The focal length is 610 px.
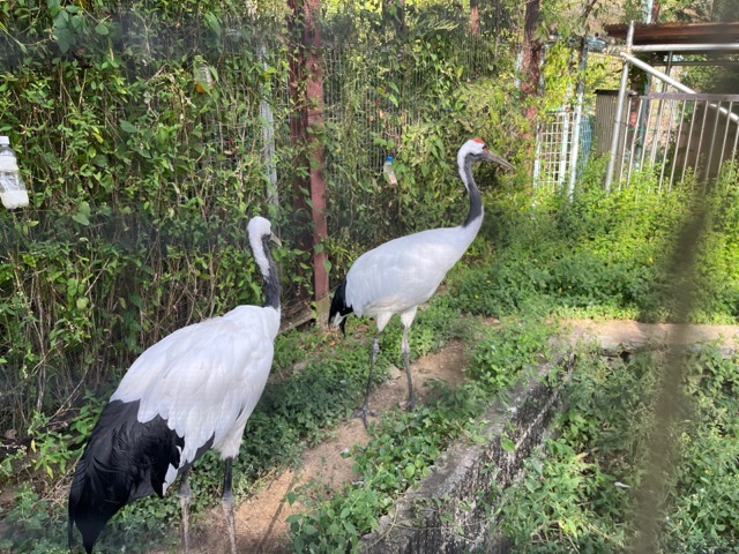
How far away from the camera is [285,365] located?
3994 millimetres

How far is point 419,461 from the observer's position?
2.88 meters

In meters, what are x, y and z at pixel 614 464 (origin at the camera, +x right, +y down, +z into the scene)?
(1.38, 1.06, 3.46)

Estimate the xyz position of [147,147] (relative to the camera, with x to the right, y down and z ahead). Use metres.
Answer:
(-1.15, -0.67, 3.18)

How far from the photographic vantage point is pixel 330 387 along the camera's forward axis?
3811mm

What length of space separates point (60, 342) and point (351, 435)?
1609 mm

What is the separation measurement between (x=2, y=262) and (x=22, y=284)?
136 mm

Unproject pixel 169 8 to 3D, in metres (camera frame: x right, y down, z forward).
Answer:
(-1.06, -1.42, 3.25)

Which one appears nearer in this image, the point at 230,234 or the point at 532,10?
the point at 230,234

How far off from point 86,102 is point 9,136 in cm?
39

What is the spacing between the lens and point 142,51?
3115mm

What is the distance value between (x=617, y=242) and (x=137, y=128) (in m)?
4.46

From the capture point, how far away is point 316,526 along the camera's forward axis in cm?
246

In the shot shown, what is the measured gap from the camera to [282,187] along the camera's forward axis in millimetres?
4344

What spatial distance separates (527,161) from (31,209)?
510 cm

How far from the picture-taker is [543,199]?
664cm

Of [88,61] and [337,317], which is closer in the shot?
[88,61]

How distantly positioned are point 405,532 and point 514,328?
213 cm

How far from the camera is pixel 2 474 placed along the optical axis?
9.44 feet

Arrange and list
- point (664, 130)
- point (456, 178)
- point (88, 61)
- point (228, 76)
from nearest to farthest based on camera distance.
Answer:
point (88, 61) < point (228, 76) < point (456, 178) < point (664, 130)

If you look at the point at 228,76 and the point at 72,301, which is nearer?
the point at 72,301

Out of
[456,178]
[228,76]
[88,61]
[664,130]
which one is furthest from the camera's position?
[664,130]

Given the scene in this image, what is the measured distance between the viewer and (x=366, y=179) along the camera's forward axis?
5.28 meters
